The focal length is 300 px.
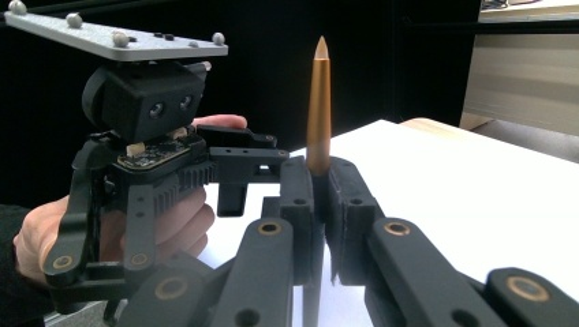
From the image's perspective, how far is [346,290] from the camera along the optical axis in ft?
0.90

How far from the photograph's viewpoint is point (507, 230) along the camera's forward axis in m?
0.30

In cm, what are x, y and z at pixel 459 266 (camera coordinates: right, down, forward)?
(15.9, 9.7, 27.5)

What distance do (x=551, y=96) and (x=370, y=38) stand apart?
792 millimetres

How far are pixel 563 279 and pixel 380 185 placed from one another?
202 mm

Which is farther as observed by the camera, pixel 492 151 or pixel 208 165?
pixel 492 151

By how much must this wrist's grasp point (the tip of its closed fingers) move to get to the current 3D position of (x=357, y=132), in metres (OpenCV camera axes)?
(0.122, -0.064, 0.458)

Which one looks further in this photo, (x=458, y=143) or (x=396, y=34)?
(x=396, y=34)

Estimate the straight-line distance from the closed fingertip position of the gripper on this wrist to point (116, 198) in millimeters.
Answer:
99

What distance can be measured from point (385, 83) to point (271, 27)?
0.64m

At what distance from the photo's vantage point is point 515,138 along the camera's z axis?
1.70 m

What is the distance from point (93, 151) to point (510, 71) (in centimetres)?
167.5

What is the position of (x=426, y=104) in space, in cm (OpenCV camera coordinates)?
(61.9, -26.2, 132.8)

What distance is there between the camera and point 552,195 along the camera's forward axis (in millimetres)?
336

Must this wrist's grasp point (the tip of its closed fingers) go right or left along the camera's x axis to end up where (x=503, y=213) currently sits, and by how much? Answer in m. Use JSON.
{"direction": "right", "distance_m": 0.227}

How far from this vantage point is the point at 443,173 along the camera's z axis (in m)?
0.41

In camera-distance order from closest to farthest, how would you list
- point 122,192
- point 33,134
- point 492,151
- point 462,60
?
point 122,192 → point 492,151 → point 33,134 → point 462,60

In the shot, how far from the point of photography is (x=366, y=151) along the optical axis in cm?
49.9

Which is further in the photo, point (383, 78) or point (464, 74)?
point (383, 78)

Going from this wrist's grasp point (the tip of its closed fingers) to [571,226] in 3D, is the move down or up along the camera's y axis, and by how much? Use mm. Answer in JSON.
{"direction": "down", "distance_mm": 58}

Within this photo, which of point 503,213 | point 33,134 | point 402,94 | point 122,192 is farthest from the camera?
point 402,94

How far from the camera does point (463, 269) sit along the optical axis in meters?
0.27

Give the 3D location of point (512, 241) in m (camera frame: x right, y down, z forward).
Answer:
(0.220, 0.078, 0.289)

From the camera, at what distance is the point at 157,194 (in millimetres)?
144

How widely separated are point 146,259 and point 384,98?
1.41 metres

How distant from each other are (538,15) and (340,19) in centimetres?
67.7

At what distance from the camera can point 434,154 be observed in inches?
17.92
